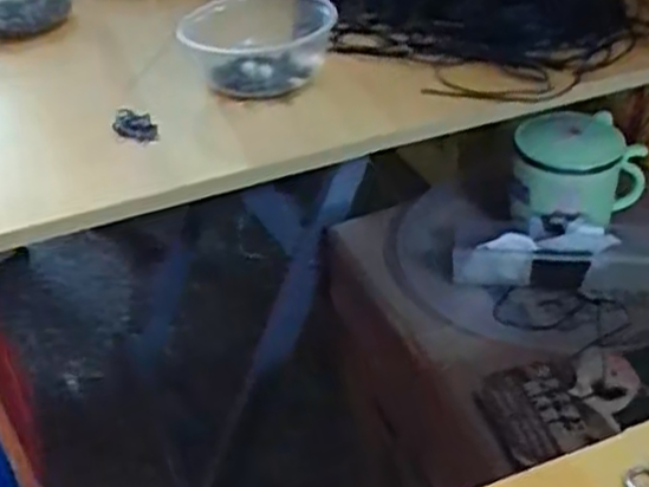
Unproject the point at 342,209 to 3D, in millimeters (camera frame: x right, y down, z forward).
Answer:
(15, -29, 754)

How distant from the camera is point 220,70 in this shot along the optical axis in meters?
0.625

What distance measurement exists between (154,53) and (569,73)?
1.126 ft

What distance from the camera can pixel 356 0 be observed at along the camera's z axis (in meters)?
0.702

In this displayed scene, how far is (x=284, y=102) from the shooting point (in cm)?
61.0

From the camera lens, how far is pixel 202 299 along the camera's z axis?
124.4 cm

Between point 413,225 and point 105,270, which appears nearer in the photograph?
point 413,225

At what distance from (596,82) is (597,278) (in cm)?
13.7

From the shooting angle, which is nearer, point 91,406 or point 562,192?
point 562,192

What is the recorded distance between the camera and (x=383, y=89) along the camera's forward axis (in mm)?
600

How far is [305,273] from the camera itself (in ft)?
2.684

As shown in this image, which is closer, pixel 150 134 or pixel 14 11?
pixel 150 134

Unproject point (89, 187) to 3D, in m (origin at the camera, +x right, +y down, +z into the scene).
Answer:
(-0.152, -0.036, 0.558)

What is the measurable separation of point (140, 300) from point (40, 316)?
0.148 meters

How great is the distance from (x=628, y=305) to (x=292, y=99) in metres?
0.279

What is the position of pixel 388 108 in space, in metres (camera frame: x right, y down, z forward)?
(0.042, -0.090, 0.578)

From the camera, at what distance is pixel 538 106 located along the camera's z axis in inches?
22.94

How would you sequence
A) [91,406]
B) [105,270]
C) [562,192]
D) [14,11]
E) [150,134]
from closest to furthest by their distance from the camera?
[150,134]
[562,192]
[14,11]
[91,406]
[105,270]

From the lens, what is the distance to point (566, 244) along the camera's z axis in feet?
2.061

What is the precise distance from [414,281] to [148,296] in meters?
0.619

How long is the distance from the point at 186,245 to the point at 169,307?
0.313 ft

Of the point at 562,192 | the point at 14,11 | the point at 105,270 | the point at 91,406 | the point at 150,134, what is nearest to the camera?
the point at 150,134

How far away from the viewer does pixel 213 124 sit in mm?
605
